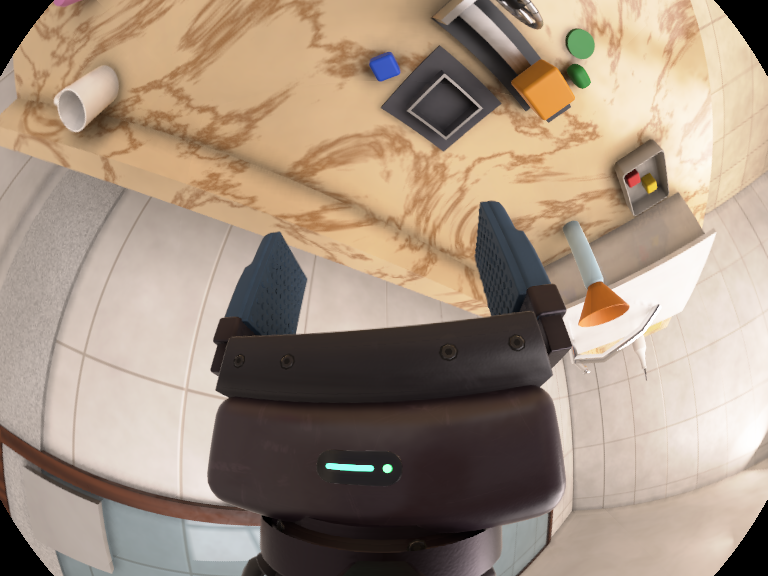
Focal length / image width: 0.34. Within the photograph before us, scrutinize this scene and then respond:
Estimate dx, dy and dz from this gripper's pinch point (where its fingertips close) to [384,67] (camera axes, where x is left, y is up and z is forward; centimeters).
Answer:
(-0.1, 19.7, 6.9)

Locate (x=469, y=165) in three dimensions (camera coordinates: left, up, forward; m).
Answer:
(-0.122, 0.175, 0.336)

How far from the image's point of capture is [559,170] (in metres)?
0.321

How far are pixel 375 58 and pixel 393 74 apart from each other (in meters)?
0.027

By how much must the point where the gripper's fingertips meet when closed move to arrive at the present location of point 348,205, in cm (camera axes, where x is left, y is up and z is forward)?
(5.7, 11.1, 28.2)

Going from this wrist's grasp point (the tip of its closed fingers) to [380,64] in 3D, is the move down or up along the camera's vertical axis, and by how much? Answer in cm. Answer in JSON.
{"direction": "up", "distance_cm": 19.9}

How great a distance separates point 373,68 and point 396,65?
0.023 m

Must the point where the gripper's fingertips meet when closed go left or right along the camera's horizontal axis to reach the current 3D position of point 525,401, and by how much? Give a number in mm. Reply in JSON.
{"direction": "right", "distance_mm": 33}

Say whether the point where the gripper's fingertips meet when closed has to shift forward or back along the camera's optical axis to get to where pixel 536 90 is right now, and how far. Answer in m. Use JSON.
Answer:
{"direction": "forward", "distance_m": 0.039}

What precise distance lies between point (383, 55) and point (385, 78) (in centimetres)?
2.6

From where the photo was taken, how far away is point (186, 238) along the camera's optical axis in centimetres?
70.0

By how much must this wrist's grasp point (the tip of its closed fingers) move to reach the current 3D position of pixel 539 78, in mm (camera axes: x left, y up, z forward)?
(-144, 171, 29)

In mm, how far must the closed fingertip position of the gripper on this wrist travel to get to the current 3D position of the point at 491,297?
58

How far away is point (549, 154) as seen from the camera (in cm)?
29.9

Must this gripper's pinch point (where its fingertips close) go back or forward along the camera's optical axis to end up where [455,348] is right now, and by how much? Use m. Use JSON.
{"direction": "back", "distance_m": 0.067}

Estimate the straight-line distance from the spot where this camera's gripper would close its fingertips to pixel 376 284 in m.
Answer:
1.016

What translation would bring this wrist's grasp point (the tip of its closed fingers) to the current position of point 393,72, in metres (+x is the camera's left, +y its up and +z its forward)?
(-0.011, 0.195, 0.074)

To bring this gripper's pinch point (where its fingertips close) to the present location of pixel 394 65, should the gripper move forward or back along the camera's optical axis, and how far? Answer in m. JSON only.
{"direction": "forward", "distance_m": 0.068}

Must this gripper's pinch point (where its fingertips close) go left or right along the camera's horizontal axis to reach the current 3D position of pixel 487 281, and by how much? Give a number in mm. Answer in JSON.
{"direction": "right", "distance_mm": 48}

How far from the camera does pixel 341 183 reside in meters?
0.371
